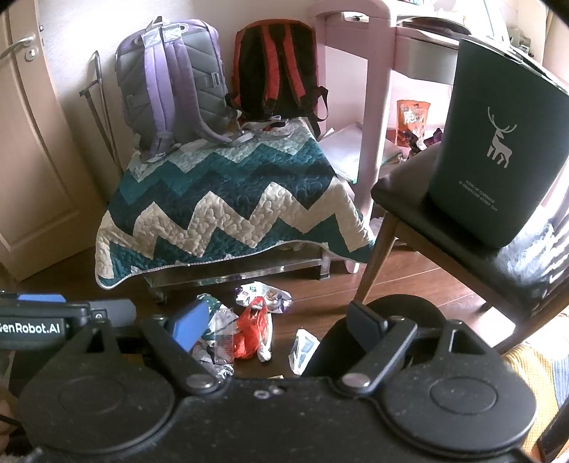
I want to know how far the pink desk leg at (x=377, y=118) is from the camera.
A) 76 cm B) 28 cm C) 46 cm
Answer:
C
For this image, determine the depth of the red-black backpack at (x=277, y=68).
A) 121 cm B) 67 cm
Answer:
B
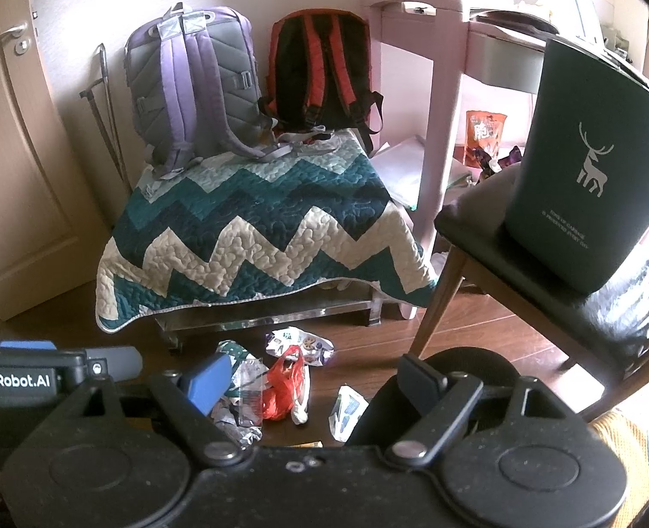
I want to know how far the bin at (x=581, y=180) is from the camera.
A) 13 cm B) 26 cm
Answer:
B
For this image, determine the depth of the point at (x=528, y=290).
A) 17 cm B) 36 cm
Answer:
B
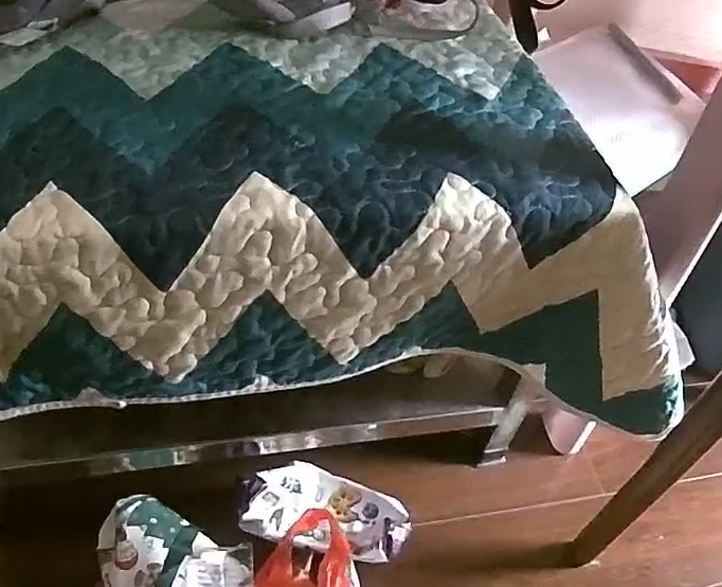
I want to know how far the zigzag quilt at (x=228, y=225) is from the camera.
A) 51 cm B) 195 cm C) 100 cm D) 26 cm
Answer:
A
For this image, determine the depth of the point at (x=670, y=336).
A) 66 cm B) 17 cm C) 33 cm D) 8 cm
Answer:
A
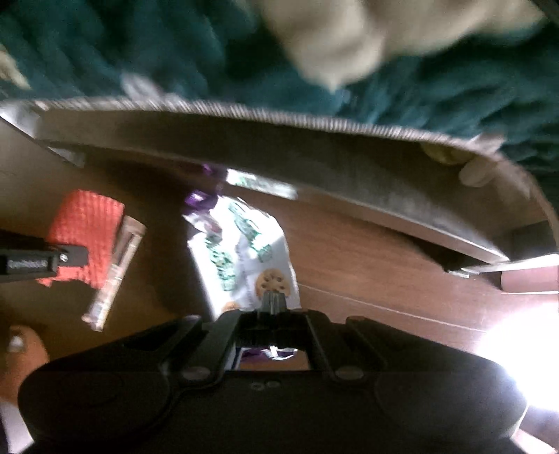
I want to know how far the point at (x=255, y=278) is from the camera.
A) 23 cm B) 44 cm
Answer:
A
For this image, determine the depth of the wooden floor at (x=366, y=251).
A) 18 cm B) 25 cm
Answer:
B
